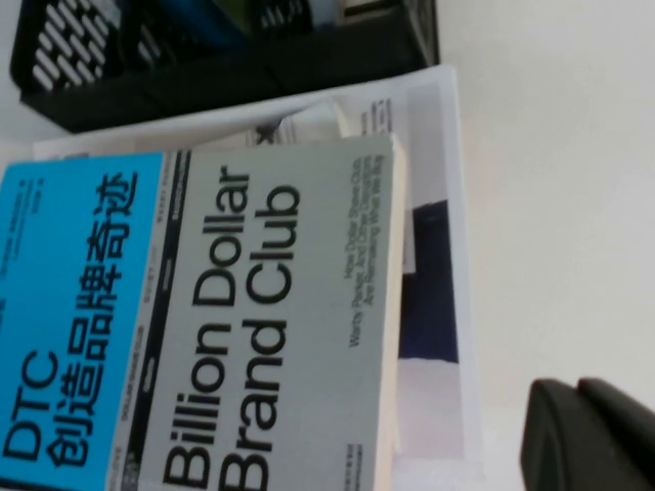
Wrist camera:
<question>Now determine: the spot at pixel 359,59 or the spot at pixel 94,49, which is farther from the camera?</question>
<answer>the spot at pixel 94,49</answer>
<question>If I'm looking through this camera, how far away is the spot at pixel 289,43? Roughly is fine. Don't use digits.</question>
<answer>thirty-two centimetres</answer>
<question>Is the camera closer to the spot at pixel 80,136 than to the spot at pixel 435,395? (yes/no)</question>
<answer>no</answer>
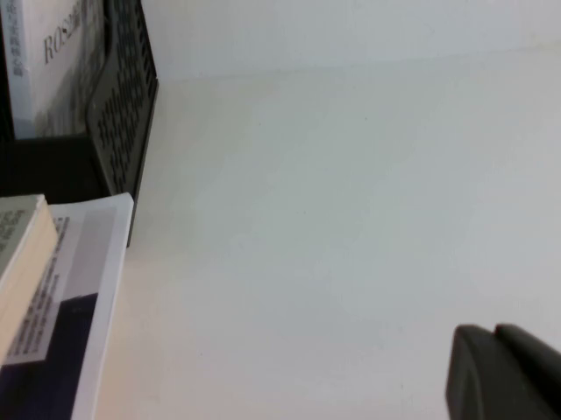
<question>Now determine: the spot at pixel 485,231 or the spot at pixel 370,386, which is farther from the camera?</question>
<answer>the spot at pixel 485,231</answer>
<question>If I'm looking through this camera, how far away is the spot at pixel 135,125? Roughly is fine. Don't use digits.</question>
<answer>forty-two centimetres</answer>
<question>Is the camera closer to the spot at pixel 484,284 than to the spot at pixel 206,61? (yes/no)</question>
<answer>yes</answer>
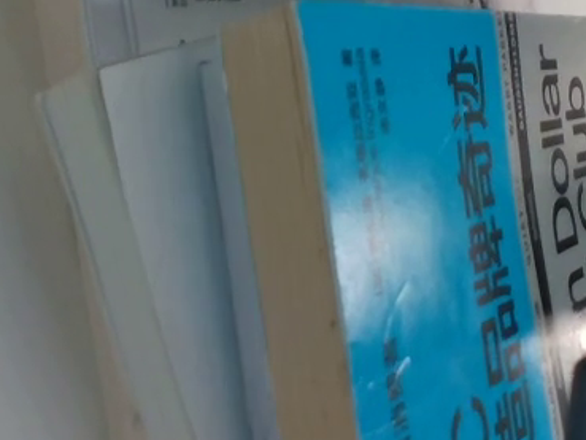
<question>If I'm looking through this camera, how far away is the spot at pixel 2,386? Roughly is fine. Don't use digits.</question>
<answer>twenty-seven centimetres</answer>
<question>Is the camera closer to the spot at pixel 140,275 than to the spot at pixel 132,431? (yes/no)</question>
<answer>yes</answer>
